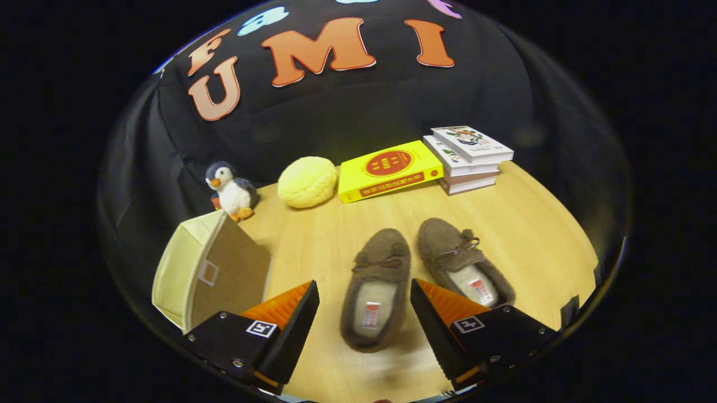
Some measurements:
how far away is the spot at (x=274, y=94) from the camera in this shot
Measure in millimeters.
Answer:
approximately 486 mm
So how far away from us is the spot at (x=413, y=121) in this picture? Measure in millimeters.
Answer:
approximately 582 mm
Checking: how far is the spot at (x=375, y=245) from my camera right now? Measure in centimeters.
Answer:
approximately 27.7 cm
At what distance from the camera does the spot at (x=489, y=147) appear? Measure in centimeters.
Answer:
approximately 38.7 cm
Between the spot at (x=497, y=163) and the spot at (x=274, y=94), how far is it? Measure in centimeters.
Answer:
approximately 76.7 cm
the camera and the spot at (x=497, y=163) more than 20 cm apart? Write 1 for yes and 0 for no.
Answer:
1
